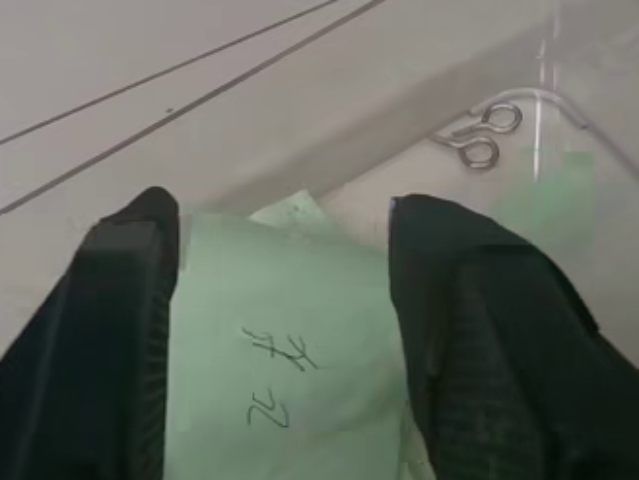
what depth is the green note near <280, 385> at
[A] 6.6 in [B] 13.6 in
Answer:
A
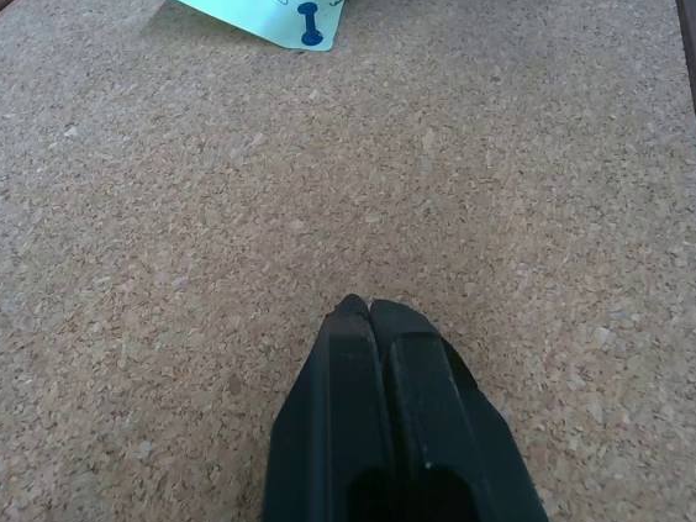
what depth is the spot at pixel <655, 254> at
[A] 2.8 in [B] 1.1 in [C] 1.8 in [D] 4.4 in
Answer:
D
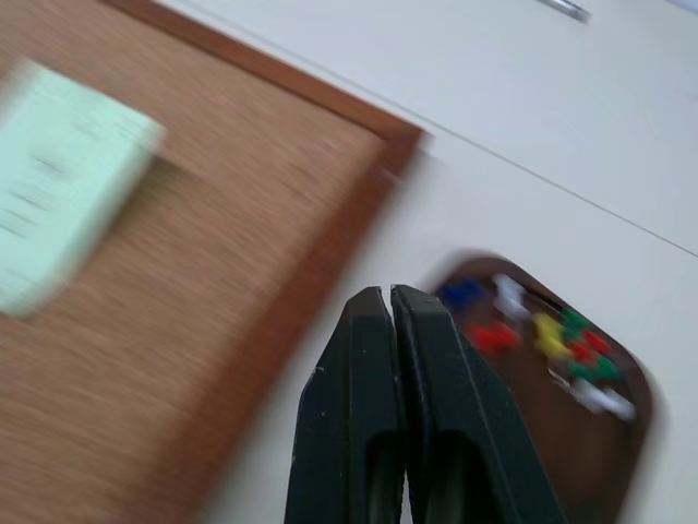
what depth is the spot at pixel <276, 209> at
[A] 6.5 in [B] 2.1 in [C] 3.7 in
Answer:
A
